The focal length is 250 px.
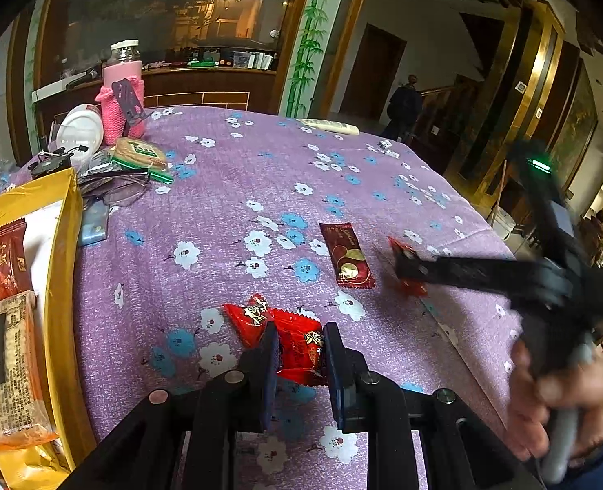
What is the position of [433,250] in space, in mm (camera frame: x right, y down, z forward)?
(167, 4, 287)

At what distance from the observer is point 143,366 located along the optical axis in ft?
0.385

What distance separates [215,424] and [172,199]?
237 millimetres

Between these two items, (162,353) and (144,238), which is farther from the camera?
(144,238)

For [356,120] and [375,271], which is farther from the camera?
[356,120]

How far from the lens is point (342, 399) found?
6.7cm

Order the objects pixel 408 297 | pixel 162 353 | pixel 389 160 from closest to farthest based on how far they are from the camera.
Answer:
pixel 162 353
pixel 408 297
pixel 389 160

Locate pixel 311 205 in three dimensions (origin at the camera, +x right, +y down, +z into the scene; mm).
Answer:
(11, -46, 287)

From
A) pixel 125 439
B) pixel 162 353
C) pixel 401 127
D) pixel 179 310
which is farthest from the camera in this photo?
pixel 401 127

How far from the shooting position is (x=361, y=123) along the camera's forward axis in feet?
12.497

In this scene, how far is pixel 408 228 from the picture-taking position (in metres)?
0.309

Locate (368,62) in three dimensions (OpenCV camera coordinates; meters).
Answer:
(1.195, -3.308, 3.504)

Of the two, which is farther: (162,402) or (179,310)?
(179,310)

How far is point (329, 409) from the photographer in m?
0.129

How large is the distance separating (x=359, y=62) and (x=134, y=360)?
15.985ft

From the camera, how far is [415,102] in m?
2.430

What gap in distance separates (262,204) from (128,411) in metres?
0.226

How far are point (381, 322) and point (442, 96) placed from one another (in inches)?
143.02

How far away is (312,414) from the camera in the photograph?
0.125m

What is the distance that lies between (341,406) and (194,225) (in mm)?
199

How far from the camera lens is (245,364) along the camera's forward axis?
0.276ft

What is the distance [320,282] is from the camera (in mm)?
200

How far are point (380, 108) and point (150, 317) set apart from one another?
4978mm
